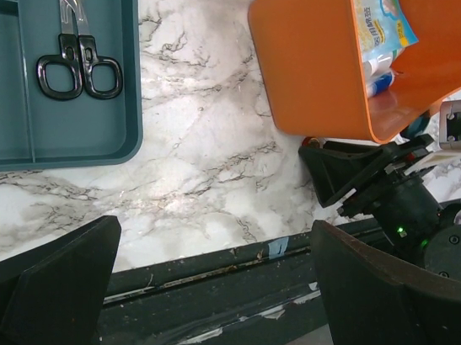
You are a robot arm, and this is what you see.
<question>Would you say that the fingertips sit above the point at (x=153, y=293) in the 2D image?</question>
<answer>Yes</answer>
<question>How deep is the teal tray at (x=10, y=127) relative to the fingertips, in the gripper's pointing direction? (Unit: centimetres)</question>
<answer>10.2 centimetres</answer>
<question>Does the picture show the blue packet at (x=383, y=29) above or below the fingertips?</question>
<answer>Above</answer>
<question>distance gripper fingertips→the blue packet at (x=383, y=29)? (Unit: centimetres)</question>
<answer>34.7 centimetres</answer>
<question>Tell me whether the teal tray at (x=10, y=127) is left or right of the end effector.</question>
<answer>Left</answer>
